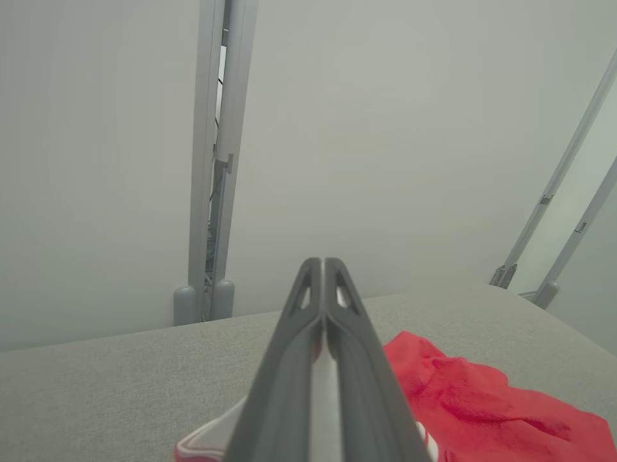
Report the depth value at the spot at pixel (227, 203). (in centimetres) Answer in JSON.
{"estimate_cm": 54.8}
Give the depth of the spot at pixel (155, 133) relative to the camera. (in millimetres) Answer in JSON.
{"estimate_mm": 451}
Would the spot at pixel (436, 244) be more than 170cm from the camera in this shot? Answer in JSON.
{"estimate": false}
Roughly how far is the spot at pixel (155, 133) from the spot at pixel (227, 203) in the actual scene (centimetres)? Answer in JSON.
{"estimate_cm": 15.0}
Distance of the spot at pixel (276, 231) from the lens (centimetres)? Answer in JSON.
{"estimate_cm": 60.7}
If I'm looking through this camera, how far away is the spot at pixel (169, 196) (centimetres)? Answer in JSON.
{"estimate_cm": 49.3}
